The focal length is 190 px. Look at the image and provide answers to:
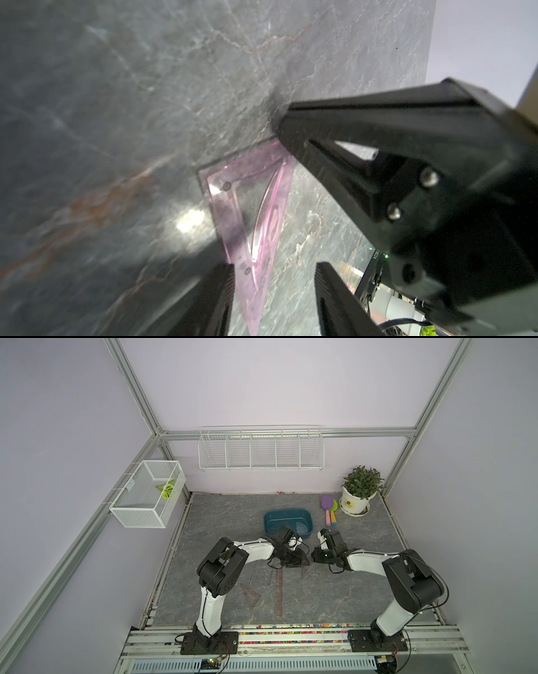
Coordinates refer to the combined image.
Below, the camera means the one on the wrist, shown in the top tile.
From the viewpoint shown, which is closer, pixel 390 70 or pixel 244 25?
pixel 244 25

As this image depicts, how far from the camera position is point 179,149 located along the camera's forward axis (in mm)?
70

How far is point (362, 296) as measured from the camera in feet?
0.996

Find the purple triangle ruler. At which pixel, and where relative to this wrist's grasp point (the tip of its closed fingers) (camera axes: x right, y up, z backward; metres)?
(250,204), offset (-0.011, 0.031, -0.005)

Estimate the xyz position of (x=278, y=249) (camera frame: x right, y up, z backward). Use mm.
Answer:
(6, -52, -126)

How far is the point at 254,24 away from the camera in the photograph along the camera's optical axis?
82 millimetres

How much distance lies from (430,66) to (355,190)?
1.469ft

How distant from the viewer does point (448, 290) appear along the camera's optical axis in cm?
6.3

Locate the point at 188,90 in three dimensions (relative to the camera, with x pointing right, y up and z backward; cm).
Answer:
(-3.0, 2.6, -6.8)

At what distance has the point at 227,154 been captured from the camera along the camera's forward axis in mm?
85

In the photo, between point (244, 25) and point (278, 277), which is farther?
point (278, 277)

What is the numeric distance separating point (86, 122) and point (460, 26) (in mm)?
520

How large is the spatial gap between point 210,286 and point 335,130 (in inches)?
3.03

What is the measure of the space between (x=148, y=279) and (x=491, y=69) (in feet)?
1.794

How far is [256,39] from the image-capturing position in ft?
0.278

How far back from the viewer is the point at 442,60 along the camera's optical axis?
1.190 ft

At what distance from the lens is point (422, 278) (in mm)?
65

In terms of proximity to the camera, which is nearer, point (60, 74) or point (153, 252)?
point (60, 74)
